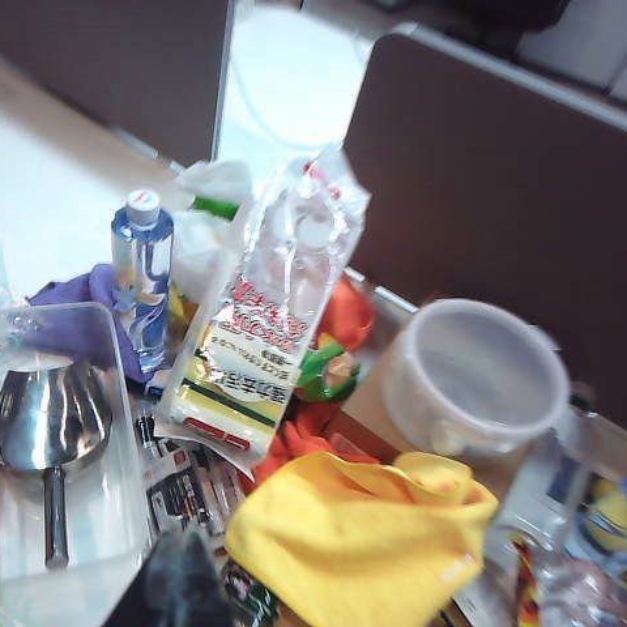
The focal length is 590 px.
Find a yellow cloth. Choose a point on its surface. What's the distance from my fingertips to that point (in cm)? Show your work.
Where the fingertips would meet: at (176, 542), depth ~ 9.6 cm
Yellow cloth: at (362, 545), depth ~ 51.1 cm
Forward = object depth - fingertip depth = 51.1 - 9.6 = 41.5 cm
Right of the fingertips ~ 12.1 cm
Down from the fingertips ~ 16.3 cm
Straight-line distance = sqrt(forward**2 + right**2 + down**2) = sqrt(41.5**2 + 12.1**2 + 16.3**2) = 46.2 cm
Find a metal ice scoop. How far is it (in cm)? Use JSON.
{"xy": [48, 425], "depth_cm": 60.5}
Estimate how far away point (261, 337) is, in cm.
56.8
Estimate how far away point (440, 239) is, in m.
0.720
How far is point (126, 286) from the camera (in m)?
0.633
